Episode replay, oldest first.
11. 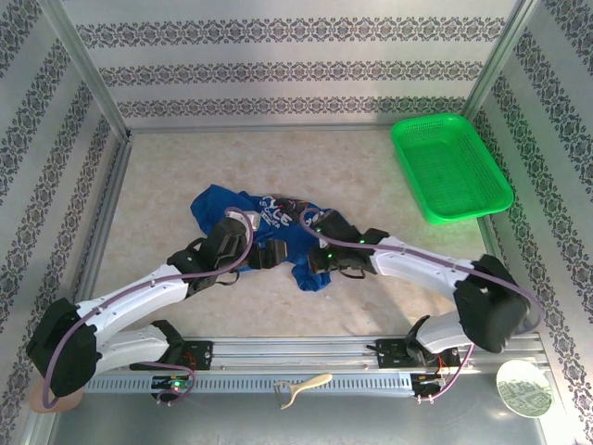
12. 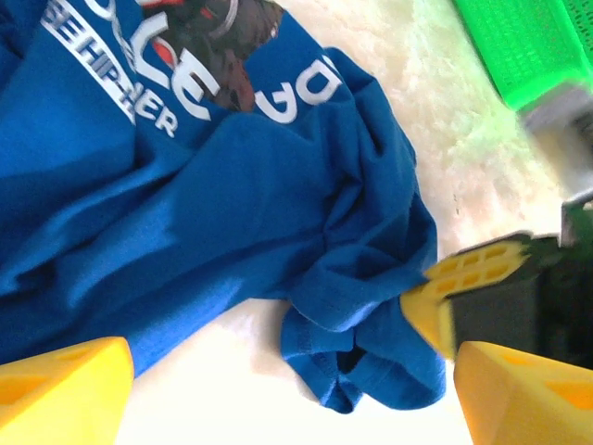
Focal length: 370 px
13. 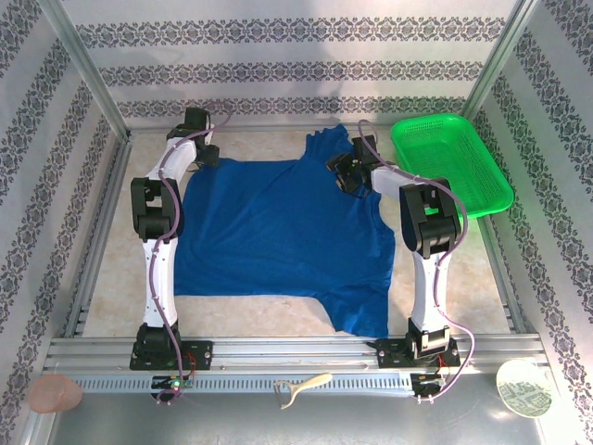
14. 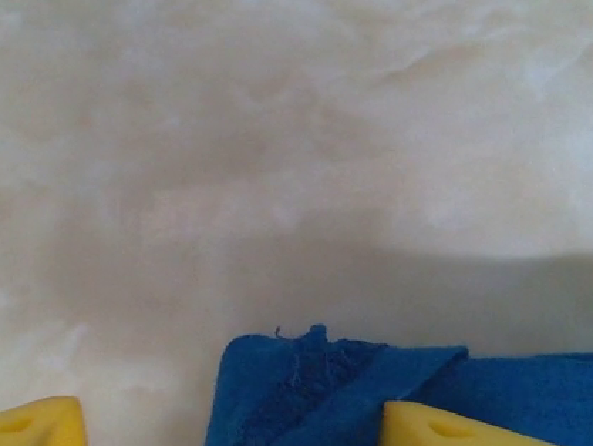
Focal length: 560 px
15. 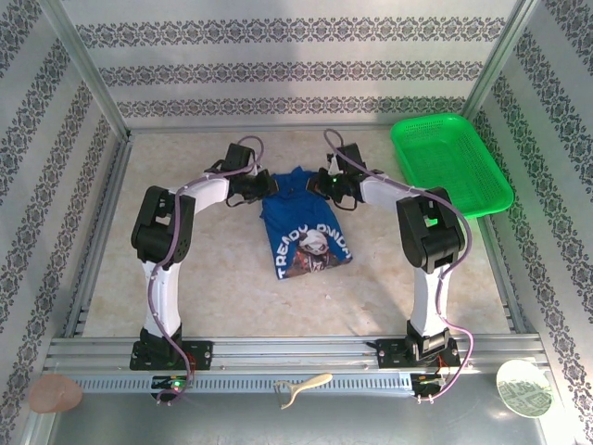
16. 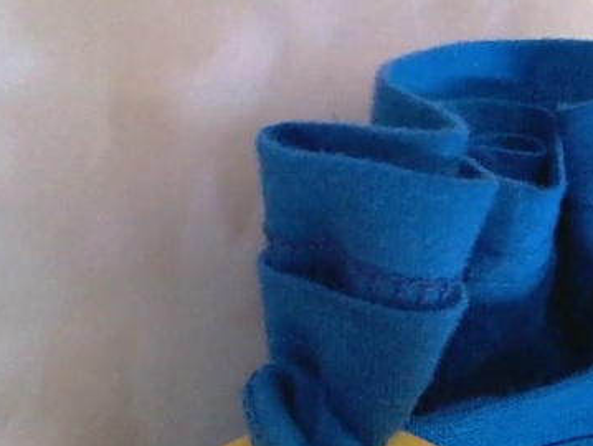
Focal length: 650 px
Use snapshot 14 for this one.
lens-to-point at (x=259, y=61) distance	5.0 inches
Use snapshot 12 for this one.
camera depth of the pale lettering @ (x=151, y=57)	6.8 inches
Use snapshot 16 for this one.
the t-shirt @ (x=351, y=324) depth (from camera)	2.8 inches
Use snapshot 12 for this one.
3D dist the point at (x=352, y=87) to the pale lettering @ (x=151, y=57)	5.9 inches
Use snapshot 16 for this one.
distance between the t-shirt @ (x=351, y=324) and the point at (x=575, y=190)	2.4 inches
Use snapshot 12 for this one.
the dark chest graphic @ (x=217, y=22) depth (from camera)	7.7 inches
